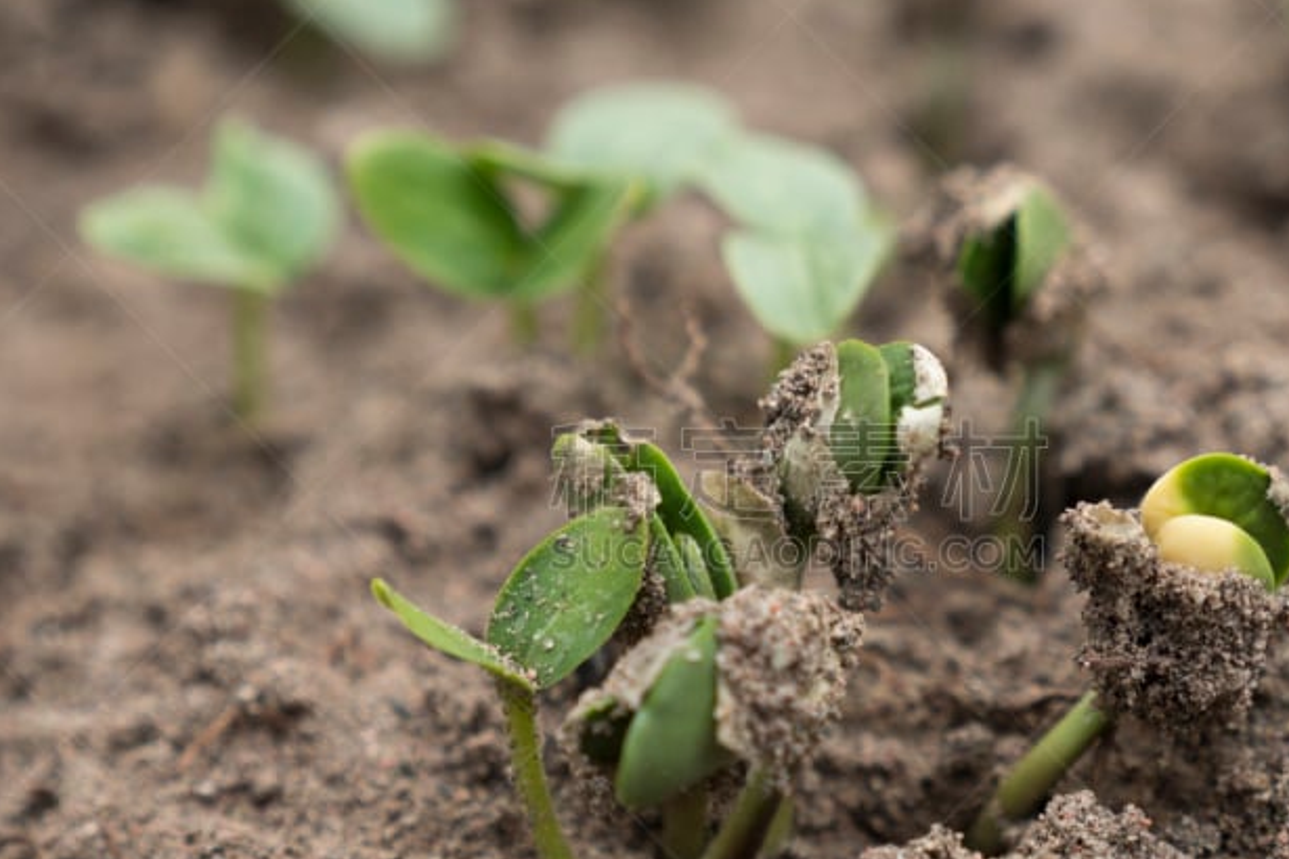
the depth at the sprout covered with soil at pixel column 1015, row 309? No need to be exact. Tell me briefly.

9 in.

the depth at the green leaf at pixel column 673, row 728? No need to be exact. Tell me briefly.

7 in.

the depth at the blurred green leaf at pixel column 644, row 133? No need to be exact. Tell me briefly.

11 in.

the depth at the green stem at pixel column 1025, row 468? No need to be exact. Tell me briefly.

10 in.

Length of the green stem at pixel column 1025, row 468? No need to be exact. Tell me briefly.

Approximately 1 in.

